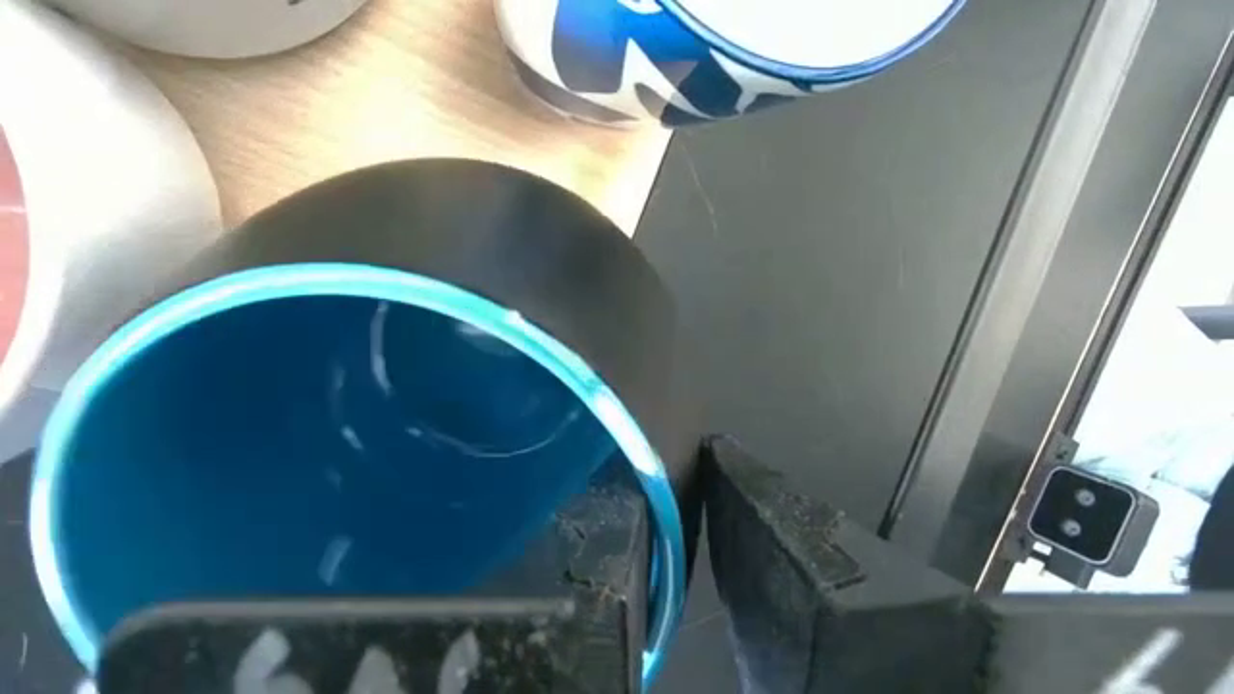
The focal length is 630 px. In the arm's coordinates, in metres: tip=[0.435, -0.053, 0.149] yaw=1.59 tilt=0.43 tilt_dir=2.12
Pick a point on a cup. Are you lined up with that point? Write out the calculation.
Cup: at (454, 453)
Going straight down, the gripper lands at: (511, 354)
Gap right in the image ~ -0.031 m
Gap up in the image ~ -0.016 m
Image right, in the arm's axes = (cos(yaw), sin(yaw)) = (cos(1.59), sin(1.59)) = (-0.019, 1.000)
Image up, in the arm's axes = (-sin(yaw), cos(yaw)) = (-1.000, -0.019)
Move = gap right * image right + gap up * image up = -0.031 * (-0.019, 1.000) + (-0.016) * (-1.000, -0.019) = (0.017, -0.031) m
Target = tip + move = (0.435, -0.053) + (0.017, -0.031) = (0.452, -0.084) m
Distance to move = sqrt(0.017**2 + (-0.031)**2) = 0.035 m
Lined up (within 0.02 m)? 0.035 >= 0.02, so no
